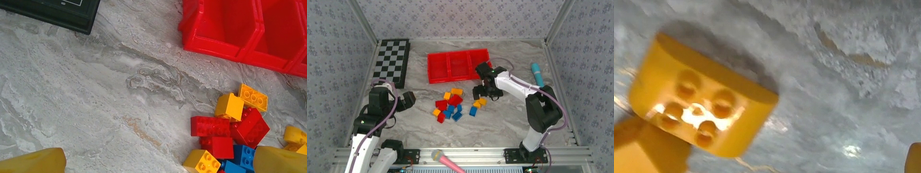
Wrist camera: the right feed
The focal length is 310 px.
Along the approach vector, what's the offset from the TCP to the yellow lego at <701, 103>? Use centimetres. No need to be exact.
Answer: Still 3 cm.
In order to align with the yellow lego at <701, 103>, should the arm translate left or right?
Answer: left
